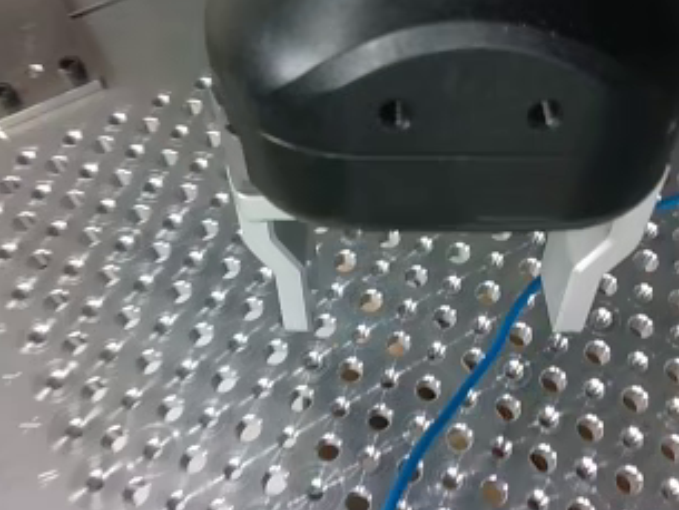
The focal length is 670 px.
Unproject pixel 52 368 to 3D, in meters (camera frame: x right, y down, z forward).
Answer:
(-0.102, 0.040, 0.247)

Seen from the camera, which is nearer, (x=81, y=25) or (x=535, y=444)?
(x=535, y=444)

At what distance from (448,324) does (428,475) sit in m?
0.058

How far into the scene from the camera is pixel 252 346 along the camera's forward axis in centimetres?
24.7

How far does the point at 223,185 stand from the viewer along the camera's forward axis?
28.3 centimetres

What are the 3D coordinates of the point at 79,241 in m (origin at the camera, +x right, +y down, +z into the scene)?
(-0.101, -0.005, 0.273)

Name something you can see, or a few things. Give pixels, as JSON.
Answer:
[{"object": "blue cable", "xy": [461, 395]}]

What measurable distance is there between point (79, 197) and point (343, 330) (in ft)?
0.405

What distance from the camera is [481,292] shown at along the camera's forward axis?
0.839ft

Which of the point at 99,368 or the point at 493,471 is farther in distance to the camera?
the point at 99,368

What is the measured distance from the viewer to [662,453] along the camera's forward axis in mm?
220

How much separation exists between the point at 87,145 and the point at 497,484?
0.701 ft

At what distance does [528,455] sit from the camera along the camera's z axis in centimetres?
22.2

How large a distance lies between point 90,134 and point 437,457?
198 millimetres

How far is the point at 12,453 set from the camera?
232 mm

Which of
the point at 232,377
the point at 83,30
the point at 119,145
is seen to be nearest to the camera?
the point at 232,377

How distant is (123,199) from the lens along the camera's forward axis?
0.282m

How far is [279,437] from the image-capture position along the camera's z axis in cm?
23.0
